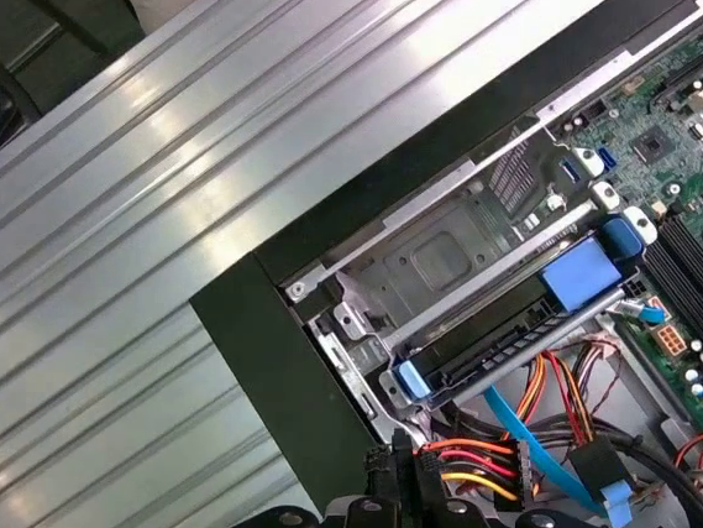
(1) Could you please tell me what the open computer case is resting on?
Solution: On a ribbed metal surface.
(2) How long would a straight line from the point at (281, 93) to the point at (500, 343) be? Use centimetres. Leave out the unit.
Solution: 28.9
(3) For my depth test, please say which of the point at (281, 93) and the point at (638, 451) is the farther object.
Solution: point at (281, 93)
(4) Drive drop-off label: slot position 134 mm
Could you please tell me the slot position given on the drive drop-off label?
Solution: The label gives the slot position as 134 mm.
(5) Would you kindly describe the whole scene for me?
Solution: An open computer case with a black frame sits at an angle on a ribbed, silvery surface. Inside it are metal brackets, a dark part with blue ends, a green circuit board and bundles of colourful cables. Dark gripper parts can be seen along the bottom edge.
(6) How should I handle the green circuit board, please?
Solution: Please hold it by its edges and ground yourself first, so that static doesn't damage its components.
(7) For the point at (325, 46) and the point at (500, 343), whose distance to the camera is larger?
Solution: point at (325, 46)
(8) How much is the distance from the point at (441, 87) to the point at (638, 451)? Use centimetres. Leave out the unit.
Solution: 28.8
